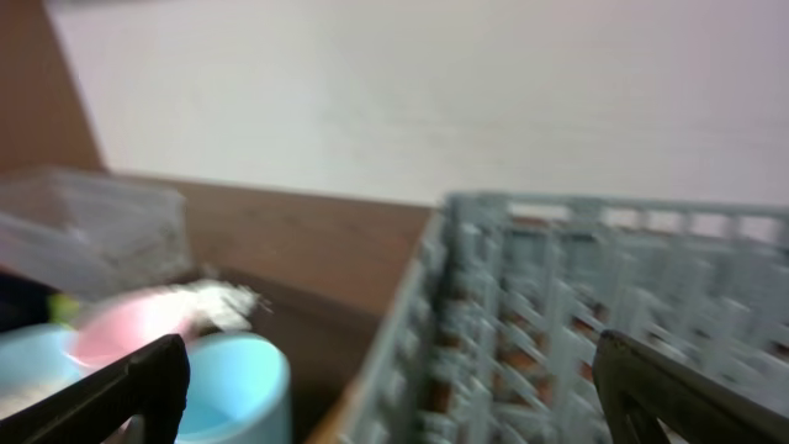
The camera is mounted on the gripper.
To be level with the light-blue cup at (37,365), the gripper must still advance eighteen centimetres.
The off-center distance of the light-blue cup at (37,365) from the gripper centerline is thirty centimetres to the left.
Looking through the camera, the pink cup at (149,313) is about thirty-one centimetres away.
Horizontally, the pink cup at (149,313) is offset from the gripper to the left.
